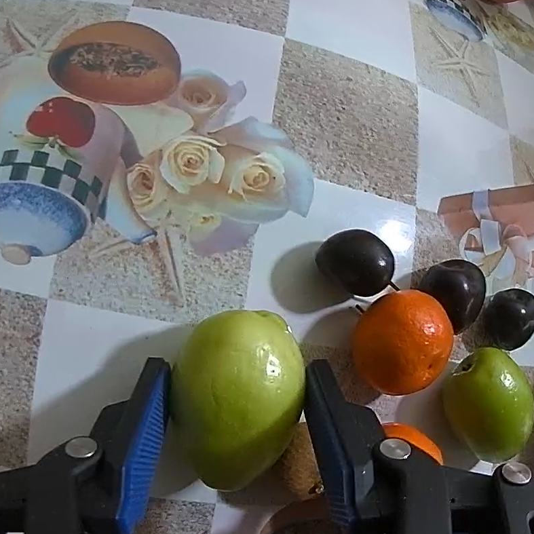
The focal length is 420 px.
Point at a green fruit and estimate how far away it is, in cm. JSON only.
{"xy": [238, 374], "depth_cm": 9.9}
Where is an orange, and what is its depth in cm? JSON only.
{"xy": [404, 334], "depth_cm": 11.8}
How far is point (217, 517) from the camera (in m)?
0.125
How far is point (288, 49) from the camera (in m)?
0.156
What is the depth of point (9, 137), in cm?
13.0
